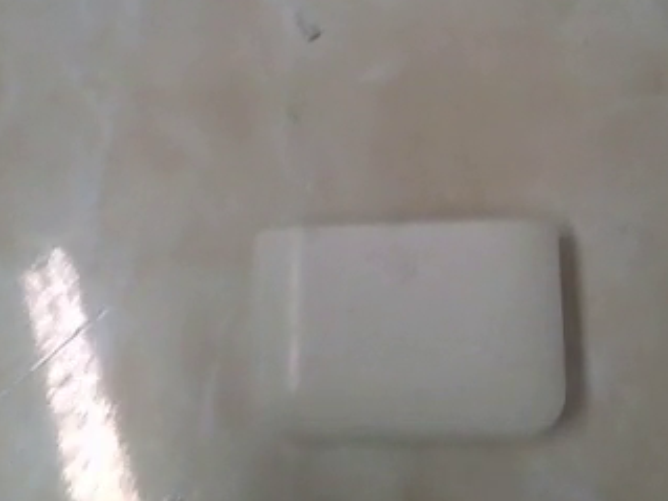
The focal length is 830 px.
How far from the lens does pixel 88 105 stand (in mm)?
169

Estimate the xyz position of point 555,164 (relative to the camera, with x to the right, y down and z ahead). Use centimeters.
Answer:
(4.1, -1.6, 15.0)

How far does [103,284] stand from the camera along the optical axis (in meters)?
0.159

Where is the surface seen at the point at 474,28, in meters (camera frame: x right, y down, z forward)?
(0.027, -0.043, 0.159)

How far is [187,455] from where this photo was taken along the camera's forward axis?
0.149 metres

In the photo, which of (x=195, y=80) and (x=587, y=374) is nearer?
(x=587, y=374)

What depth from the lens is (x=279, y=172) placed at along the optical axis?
0.520 feet

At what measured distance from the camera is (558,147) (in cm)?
15.1

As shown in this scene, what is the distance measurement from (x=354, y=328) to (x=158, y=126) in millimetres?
57

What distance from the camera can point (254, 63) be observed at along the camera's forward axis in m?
0.165

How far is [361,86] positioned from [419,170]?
21 millimetres

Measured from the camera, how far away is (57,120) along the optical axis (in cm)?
16.9

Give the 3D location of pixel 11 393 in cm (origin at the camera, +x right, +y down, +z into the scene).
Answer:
(-6.0, 2.7, 15.7)

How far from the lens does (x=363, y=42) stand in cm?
16.2

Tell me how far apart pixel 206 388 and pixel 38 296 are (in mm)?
38

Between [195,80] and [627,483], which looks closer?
[627,483]

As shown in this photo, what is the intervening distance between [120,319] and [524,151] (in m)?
0.082

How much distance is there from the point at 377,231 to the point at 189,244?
0.120ft

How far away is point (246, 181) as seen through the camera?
15.9cm

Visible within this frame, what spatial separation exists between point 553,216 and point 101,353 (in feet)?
0.286
